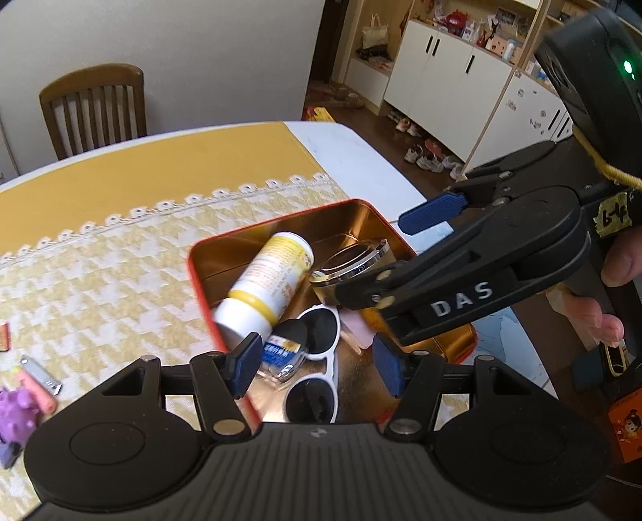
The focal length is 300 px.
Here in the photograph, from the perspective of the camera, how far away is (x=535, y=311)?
1323mm

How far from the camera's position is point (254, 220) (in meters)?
0.328

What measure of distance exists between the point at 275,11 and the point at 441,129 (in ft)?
4.910

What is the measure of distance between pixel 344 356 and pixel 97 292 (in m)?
0.243

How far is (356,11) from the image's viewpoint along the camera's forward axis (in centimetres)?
197.8

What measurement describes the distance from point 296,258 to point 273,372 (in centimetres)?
9.2

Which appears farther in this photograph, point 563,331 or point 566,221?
point 563,331

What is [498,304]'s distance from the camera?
0.289 feet

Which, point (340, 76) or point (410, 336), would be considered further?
point (340, 76)

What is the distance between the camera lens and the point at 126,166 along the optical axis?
34.6cm

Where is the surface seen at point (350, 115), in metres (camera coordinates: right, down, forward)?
(0.270, -1.268, 2.267)

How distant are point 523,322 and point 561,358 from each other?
0.341 m

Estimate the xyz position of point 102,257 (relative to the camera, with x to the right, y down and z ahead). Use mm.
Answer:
(-227, -10, 258)

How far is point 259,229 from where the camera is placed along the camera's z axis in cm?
24.7

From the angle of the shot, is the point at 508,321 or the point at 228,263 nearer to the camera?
the point at 228,263

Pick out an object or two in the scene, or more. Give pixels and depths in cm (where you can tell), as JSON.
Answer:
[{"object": "red tin box", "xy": [225, 261], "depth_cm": 25.3}, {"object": "round gold tin", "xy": [353, 261], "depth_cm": 22.8}, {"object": "small clear jar", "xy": [281, 357]}]

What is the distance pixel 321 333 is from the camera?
0.227 metres

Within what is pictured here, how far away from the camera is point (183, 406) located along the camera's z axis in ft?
0.649
